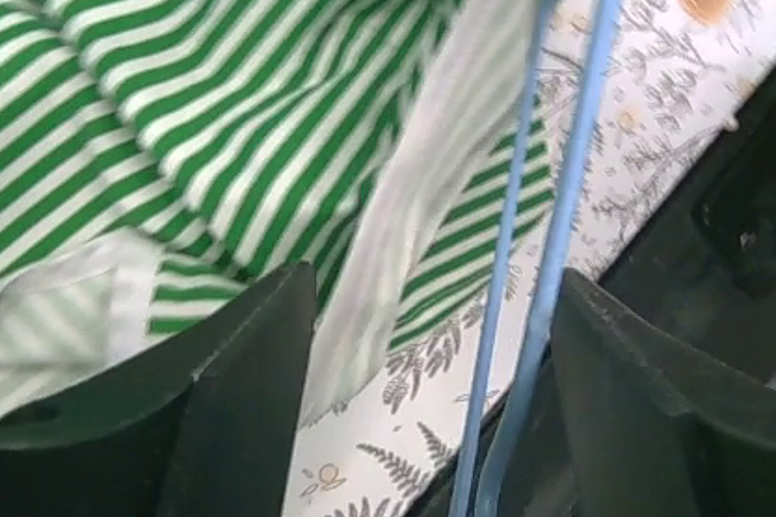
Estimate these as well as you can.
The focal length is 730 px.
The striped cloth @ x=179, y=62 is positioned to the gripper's left.
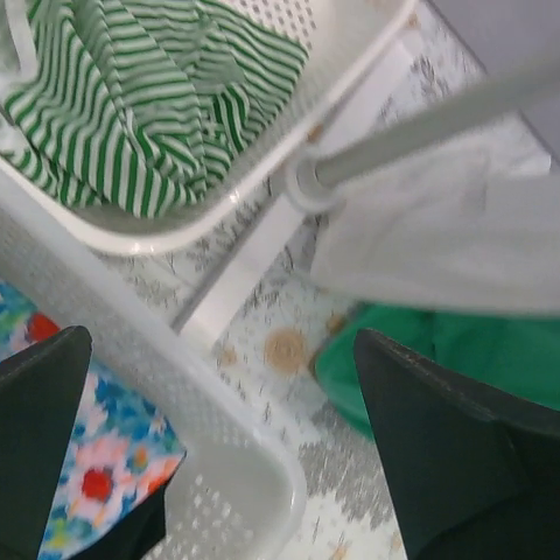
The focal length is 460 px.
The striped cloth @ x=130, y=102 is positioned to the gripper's left.
